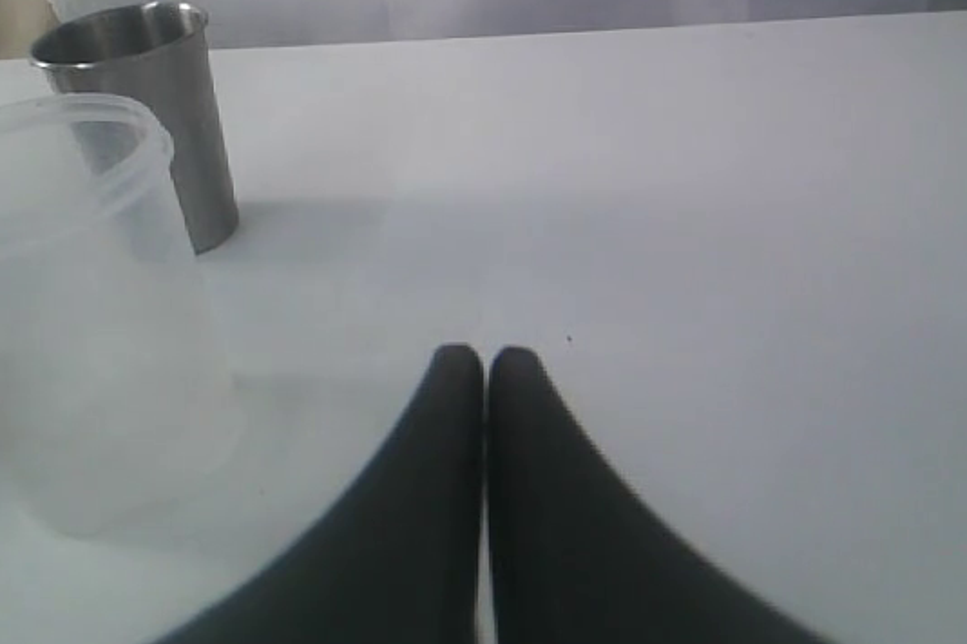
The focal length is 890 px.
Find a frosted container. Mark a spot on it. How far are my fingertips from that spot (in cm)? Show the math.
Where the fingertips would meet: at (483, 452), depth ≈ 12.0 cm
Frosted container: at (49, 274), depth ≈ 24.8 cm
Forward = object depth - fingertip depth = 24.8 - 12.0 = 12.8 cm
Right of the fingertips ≈ -11.8 cm
Down from the fingertips ≈ -1.4 cm
Distance = √(forward² + right² + down²) = √(12.8² + (-11.8)² + (-1.4)²) = 17.5 cm
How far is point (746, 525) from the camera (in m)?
0.290
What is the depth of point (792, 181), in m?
0.479
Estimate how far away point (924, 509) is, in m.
0.289
